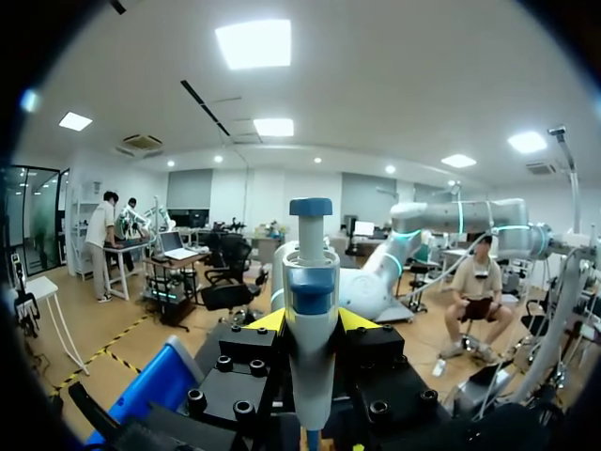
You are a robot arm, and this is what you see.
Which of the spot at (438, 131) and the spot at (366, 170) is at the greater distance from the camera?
the spot at (366, 170)
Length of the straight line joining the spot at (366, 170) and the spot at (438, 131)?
2.80 m
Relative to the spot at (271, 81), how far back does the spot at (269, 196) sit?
3.52 m
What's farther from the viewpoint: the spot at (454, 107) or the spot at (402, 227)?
the spot at (454, 107)
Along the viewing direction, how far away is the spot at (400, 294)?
3.06 m
